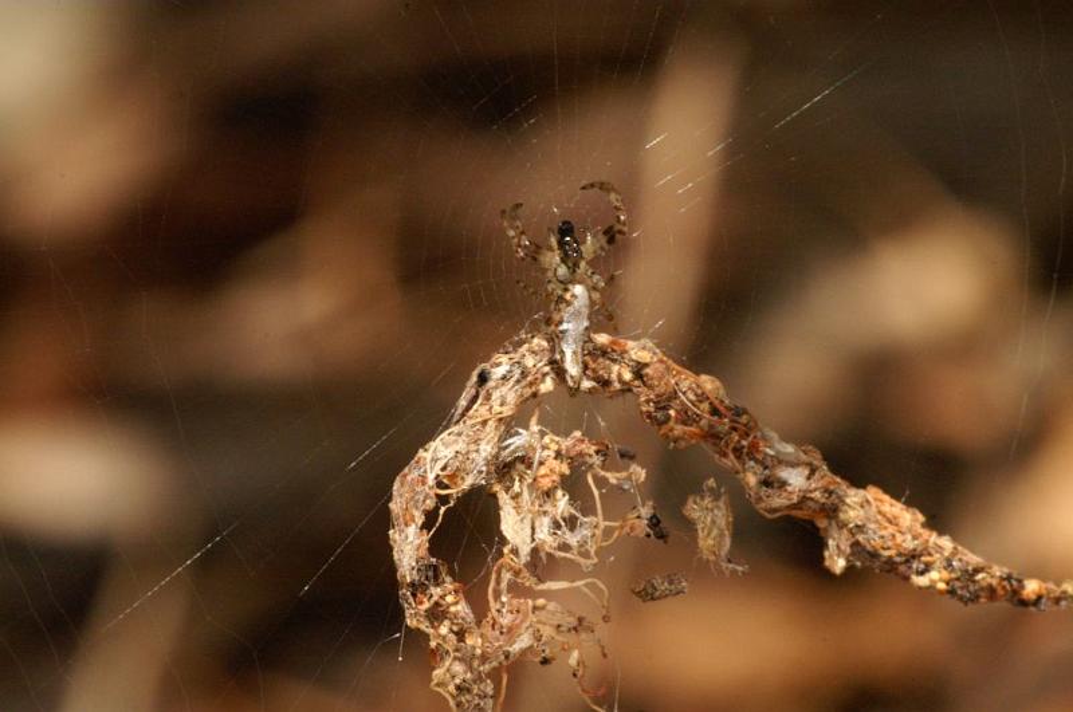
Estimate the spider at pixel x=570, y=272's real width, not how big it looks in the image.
The spider at pixel x=570, y=272: about 5 millimeters.

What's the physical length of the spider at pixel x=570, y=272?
around 11 millimeters

